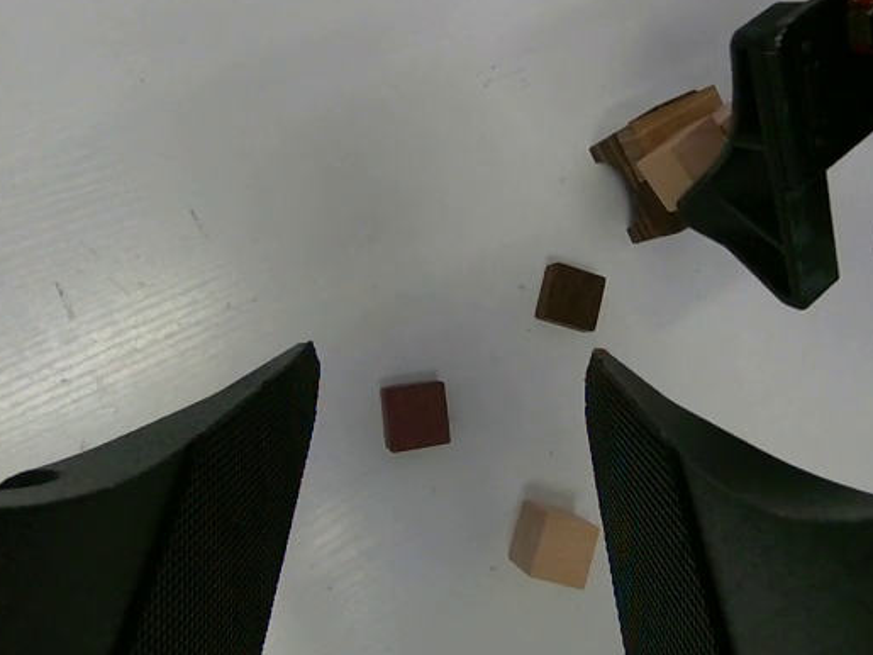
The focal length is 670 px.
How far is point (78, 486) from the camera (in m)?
0.072
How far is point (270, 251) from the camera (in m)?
0.312
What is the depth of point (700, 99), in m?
0.342
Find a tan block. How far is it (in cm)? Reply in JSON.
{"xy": [685, 156], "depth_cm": 30.6}
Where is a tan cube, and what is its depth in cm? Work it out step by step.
Position in the image: (553, 545)
Edge pixels: (513, 534), (592, 555)
Span in pixels = sqrt((592 - 513)^2 + (555 - 534)^2) = 82 px
Real span: about 3.9 cm
Distance = focal length * real span / span in pixels = 670 * 3.9 / 82 = 31.9 cm
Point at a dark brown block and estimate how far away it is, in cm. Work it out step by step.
Position in the image: (414, 409)
Edge pixels: (383, 420), (447, 413)
Span in pixels = sqrt((447 - 383)^2 + (420 - 413)^2) = 64 px
Real span: about 3.0 cm
Distance = focal length * real span / span in pixels = 670 * 3.0 / 64 = 31.4 cm
